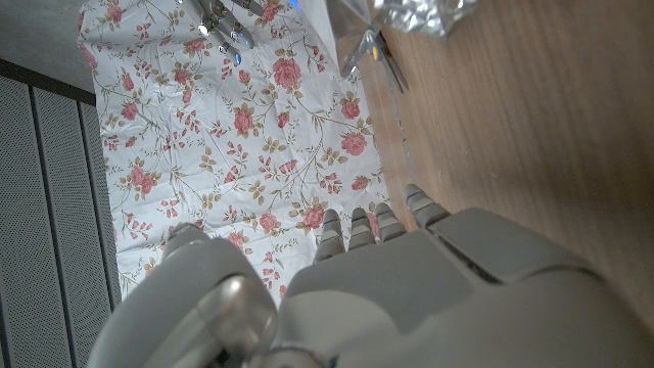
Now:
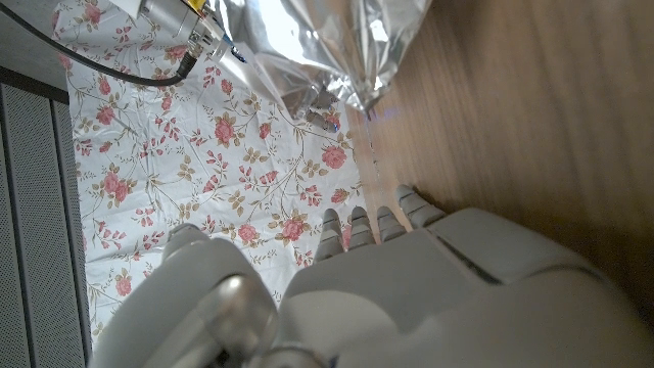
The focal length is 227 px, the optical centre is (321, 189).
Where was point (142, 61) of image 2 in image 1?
[162, 56]
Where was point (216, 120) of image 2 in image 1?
[235, 110]
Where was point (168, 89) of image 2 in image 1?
[187, 82]
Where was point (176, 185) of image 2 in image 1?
[198, 177]
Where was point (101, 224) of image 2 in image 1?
[129, 216]
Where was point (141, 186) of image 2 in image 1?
[165, 178]
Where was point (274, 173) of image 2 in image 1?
[293, 162]
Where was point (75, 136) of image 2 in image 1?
[102, 132]
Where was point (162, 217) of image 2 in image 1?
[186, 208]
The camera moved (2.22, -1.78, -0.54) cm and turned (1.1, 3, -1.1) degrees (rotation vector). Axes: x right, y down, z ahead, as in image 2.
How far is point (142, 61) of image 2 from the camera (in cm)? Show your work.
Same point in image 1: (162, 56)
Lens distortion: small, but non-square pixels can throw off triangulation
Estimated depth ~ 70.6 cm
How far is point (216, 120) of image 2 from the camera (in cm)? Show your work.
Same point in image 1: (235, 110)
Lens distortion: small
Without the rotation = (235, 110) rotated by (-1.1, -3, 1.1) degrees = (223, 111)
Parallax in y = 111 - 120 = -9 px, too small to triangulate
Estimated depth ~ 67.0 cm
